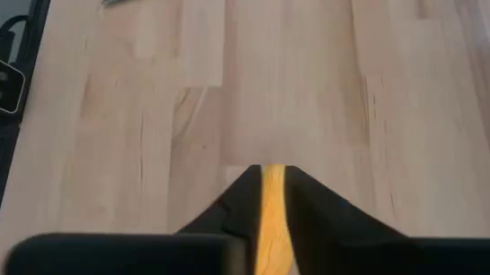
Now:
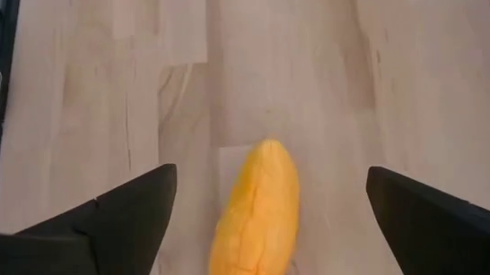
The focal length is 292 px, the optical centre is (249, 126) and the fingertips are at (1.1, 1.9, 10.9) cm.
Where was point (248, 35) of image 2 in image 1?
[260, 68]
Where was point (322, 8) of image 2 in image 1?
[328, 52]
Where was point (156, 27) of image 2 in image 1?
[177, 50]
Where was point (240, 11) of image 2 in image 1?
[255, 46]
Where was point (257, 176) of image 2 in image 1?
[265, 196]
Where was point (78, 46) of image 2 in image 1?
[101, 59]
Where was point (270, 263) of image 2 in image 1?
out of view
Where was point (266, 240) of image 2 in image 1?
[271, 255]
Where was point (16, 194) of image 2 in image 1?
[27, 194]
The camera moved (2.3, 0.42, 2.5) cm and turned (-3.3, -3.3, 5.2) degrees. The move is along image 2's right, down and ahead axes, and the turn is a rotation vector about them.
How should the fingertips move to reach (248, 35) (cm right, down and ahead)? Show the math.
Match in image 1: (260, 68)
Lens distortion: small
With the camera's turn undone = (260, 68) rotated by (3.3, 3.3, -5.2) degrees = (271, 49)
Shift in x = 271 - 248 = 23 px
Pixels from centre = 271 - 249 = 22 px
Depth = (focal length * move right - pixels from centre * move ahead) / shift = (292 * 2.3 - 22 * 2.5) / 23 = (671.6 - 55) / 23 = 616.6 / 23 = 26.8 cm
Right of the camera = (x - centre x) * depth / focal length = (248 - 249) * 26.8 / 292 = -0.1 cm
Down from the camera = (y - centre y) * depth / focal length = (35 - 126) * 26.8 / 292 = -8.4 cm
Offset = (right, down, depth) - fingertips = (-0.1, -8.4, 26.8) - (1.1, 1.9, 10.9) = (-1.2, -10.3, 15.9) cm
Between the fingers? no
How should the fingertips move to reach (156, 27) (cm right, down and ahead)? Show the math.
Match in image 1: (177, 50)
Lens distortion: small
With the camera's turn undone = (177, 50) rotated by (3.3, 3.3, -5.2) degrees = (186, 39)
Shift in x = 186 - 156 = 30 px
Pixels from centre = 186 - 249 = -63 px
Depth = (focal length * move right - pixels from centre * move ahead) / shift = (292 * 2.3 - (-63) * 2.5) / 30 = (671.6 - (-157.5)) / 30 = 829.1 / 30 = 27.6 cm
Right of the camera = (x - centre x) * depth / focal length = (156 - 249) * 27.6 / 292 = -8.8 cm
Down from the camera = (y - centre y) * depth / focal length = (27 - 126) * 27.6 / 292 = -9.4 cm
Offset = (right, down, depth) - fingertips = (-8.8, -9.4, 27.6) - (1.1, 1.9, 10.9) = (-9.9, -11.3, 16.7) cm
Between the fingers? no
